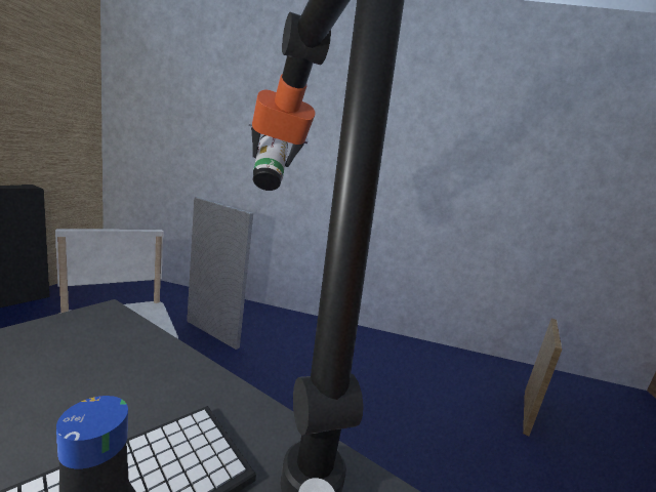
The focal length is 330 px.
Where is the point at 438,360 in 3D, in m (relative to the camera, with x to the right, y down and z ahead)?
(0.832, 0.863, 2.520)

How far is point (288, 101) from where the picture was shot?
1.908ft

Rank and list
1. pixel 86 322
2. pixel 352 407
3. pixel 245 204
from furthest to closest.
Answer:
pixel 245 204
pixel 86 322
pixel 352 407

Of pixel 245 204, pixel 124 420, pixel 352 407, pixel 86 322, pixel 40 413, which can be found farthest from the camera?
pixel 245 204

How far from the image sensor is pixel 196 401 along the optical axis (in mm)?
497

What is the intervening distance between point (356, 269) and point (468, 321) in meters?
2.679

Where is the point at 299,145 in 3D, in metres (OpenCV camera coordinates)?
(-0.057, -0.204, 0.673)

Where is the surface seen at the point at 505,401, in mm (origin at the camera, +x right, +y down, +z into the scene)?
(1155, 1009, 2168)

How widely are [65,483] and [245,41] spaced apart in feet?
9.512

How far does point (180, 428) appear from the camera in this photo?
16.89 inches

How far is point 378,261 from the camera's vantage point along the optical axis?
8.883 ft

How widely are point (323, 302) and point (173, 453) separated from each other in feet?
0.858

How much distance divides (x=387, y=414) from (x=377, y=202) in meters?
1.479

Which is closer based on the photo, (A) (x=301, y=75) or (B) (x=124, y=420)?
(B) (x=124, y=420)

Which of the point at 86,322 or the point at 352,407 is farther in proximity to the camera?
the point at 86,322

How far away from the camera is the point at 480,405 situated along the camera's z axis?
6.847 ft

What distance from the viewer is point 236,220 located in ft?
6.789

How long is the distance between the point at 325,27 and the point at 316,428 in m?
0.494

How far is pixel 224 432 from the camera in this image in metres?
0.435

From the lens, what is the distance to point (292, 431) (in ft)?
1.548

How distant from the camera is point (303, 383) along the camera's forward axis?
0.351 meters

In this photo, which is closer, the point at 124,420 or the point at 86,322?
the point at 124,420

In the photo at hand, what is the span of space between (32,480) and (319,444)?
295mm
